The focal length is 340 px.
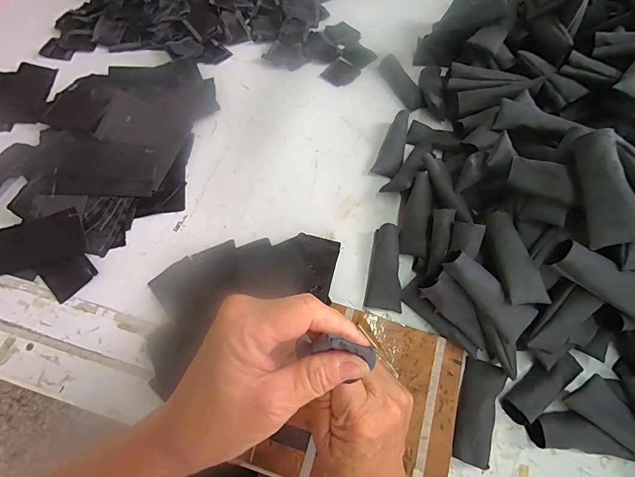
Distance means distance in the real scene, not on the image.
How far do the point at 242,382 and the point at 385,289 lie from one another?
26.8 cm

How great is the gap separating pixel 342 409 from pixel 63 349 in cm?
33.4

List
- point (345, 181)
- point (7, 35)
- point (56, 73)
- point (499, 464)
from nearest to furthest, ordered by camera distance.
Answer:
point (499, 464) → point (345, 181) → point (56, 73) → point (7, 35)

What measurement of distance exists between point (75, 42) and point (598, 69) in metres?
0.777

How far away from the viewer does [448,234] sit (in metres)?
0.391

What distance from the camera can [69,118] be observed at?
1.514ft

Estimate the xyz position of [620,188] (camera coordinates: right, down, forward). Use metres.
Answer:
(0.270, -0.045, 0.304)

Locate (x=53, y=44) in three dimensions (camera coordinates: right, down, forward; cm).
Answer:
(-44.0, -32.4, 57.1)

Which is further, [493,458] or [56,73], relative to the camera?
[56,73]

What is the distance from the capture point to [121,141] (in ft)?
1.491

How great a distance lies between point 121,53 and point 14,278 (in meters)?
0.389

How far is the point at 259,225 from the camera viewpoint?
44.8 centimetres

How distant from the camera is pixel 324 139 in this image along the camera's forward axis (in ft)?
1.699

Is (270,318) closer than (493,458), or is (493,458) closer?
(270,318)

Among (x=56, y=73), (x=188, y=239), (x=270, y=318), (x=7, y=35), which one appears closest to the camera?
(x=270, y=318)

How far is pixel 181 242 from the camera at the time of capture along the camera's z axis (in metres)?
0.434

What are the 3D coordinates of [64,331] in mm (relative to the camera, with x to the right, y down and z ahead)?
(-283, 104, 382)

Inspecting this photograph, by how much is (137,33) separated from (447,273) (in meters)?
0.623

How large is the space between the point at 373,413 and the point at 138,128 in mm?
458

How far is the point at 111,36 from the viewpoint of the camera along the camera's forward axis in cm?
57.1

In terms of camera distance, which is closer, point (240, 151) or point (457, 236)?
point (457, 236)

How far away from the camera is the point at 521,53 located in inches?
18.59

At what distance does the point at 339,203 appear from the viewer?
0.472m
